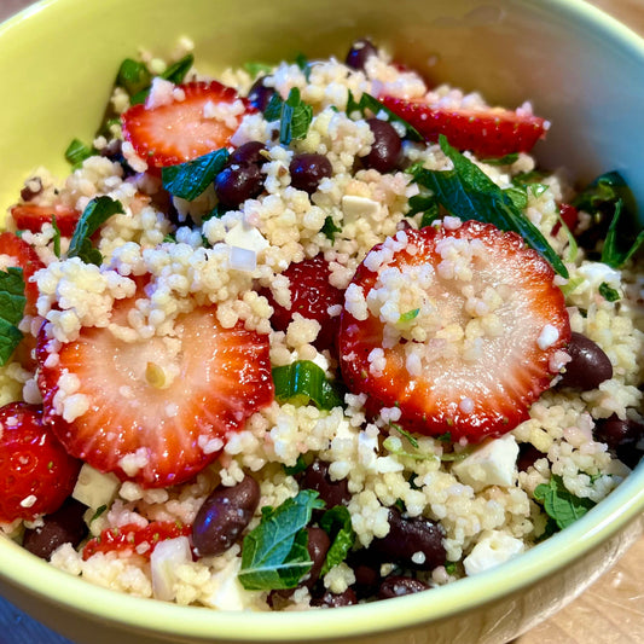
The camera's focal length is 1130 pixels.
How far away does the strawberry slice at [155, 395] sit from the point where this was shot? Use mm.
161 mm.
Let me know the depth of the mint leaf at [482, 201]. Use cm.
18.0 cm.
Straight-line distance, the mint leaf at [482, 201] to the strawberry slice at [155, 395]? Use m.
0.060 m.
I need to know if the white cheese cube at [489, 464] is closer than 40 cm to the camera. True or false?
True.
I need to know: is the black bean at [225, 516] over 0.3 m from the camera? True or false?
False.
